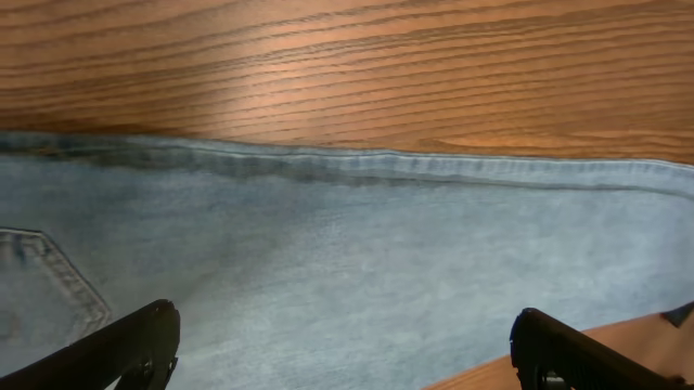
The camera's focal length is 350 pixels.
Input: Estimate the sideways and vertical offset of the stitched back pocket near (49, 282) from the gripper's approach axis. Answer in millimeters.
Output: left 179 and down 66
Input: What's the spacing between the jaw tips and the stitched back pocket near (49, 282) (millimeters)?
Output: 213
